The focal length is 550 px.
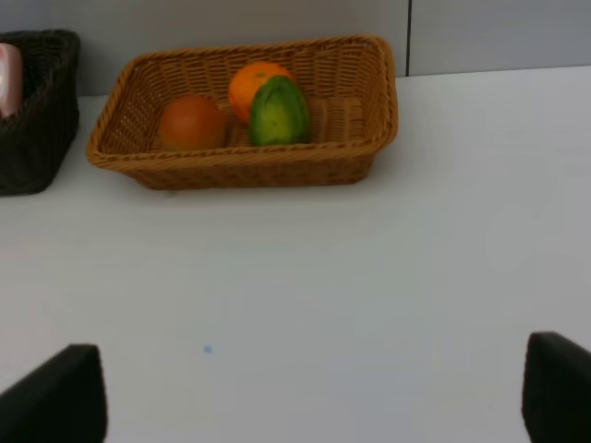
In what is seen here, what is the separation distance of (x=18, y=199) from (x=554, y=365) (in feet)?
1.993

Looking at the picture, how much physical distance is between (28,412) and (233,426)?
32.8 cm

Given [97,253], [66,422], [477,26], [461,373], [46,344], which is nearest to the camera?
[66,422]

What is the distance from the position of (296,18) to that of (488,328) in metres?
0.396

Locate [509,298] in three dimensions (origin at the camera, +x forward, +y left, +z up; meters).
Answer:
(0.441, -0.169, -0.058)

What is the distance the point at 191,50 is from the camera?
63.8 centimetres

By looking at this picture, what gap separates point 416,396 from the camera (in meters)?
0.395

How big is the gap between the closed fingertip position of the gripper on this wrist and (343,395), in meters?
0.298

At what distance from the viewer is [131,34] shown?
26.05 inches

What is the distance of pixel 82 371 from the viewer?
107 mm

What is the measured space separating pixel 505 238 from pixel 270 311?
0.212m

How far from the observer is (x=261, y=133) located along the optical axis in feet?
1.725

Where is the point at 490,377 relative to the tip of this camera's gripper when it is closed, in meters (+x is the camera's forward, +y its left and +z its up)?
(0.278, -0.134, -0.078)

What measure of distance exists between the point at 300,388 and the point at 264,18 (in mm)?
417

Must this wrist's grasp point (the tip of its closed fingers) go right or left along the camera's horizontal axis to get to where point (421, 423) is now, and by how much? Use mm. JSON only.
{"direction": "right", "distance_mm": 81}

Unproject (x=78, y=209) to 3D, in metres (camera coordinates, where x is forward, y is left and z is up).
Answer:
(0.580, 0.224, 0.015)

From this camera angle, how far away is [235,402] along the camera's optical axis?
1.340 feet

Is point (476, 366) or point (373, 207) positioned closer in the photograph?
point (476, 366)

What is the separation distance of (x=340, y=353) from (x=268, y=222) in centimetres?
15.9

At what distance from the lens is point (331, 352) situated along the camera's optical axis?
0.427 meters

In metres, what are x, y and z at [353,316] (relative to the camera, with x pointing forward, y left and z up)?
(0.447, -0.047, -0.074)

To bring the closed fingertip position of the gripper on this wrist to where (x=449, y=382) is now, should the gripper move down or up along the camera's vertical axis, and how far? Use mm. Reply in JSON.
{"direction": "down", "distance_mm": 82}

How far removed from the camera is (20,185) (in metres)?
0.579

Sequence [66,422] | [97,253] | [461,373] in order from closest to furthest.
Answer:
[66,422], [461,373], [97,253]

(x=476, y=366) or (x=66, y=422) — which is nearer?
(x=66, y=422)

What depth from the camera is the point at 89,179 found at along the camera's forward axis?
613 mm

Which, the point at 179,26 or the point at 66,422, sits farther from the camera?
the point at 179,26
